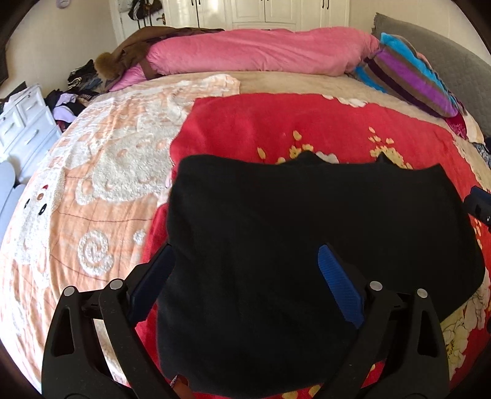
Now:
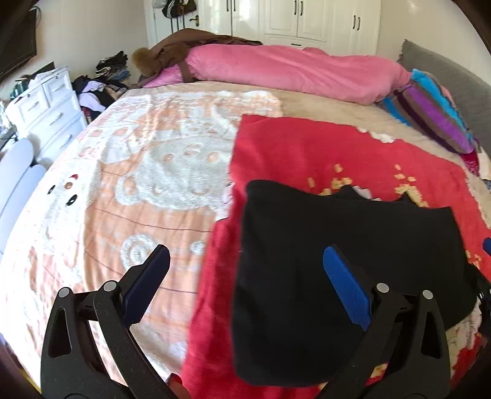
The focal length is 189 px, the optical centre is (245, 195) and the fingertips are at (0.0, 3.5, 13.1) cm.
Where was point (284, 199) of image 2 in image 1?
[218, 172]
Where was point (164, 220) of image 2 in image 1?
[112, 214]
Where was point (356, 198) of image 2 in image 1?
[316, 163]
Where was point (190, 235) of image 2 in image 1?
[133, 225]
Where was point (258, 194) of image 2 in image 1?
[187, 170]
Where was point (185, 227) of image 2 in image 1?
[129, 218]
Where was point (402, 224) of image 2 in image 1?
[379, 188]
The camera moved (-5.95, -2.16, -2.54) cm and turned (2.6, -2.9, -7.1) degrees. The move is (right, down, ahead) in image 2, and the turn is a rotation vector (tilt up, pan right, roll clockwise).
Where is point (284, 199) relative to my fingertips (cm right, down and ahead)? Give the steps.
In image 1: (218, 172)
Lens distortion: small
Without the rotation = (218, 172) rotated by (-2.6, 2.9, 7.1) degrees = (230, 178)
Disparity in x = 230 - 284 = -54 px
Pixels from centre = 230 - 245 = -15 px
Depth = (focal length * move right - pixels from centre * move ahead) / disparity = (189 * (-5.95) - (-15) * (-2.54)) / (-54) = (-1124.55 - 38.1) / (-54) = -1162.65 / (-54) = 21.5 cm
Right of the camera ~ 4.6 cm
Down from the camera ~ 0.5 cm
From the fingertips = (right, down, depth) - fingertips = (4.6, 0.5, 21.5) - (0.0, 3.5, 13.1) = (4.6, -3.0, 8.4) cm
Between the fingers? no
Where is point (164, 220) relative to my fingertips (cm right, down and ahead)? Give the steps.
In image 1: (112, 214)
Lens distortion: too large to triangulate
Estimated depth ~ 24.4 cm
Right of the camera ~ -11.2 cm
Down from the camera ~ 3.5 cm
From the fingertips = (right, down, depth) - fingertips = (-11.2, 3.5, 24.4) - (0.0, 3.5, 13.1) = (-11.2, 0.0, 11.3) cm
Between the fingers? no
